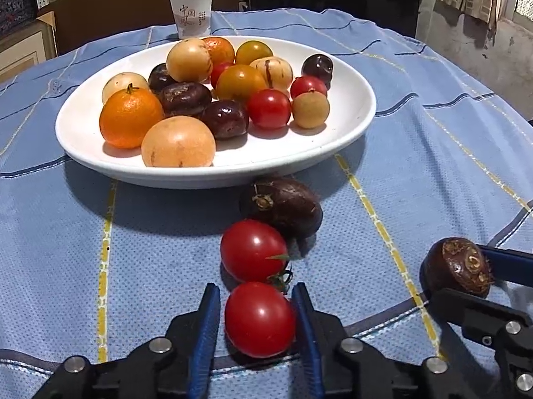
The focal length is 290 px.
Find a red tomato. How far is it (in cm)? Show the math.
Pixel: (254, 251)
Edge pixels: (220, 251), (287, 250)
Span in pixels = √((287 − 220)² + (251 − 250)²) = 67 px
True span ≈ 2.9 cm
Distance = focal length × true span ÷ span in pixels = 290 × 2.9 ÷ 67 = 12.6 cm
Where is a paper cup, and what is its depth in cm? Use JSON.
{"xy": [192, 15], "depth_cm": 35.1}
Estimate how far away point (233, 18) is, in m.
0.479
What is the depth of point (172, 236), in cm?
15.1
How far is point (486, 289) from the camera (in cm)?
10.7
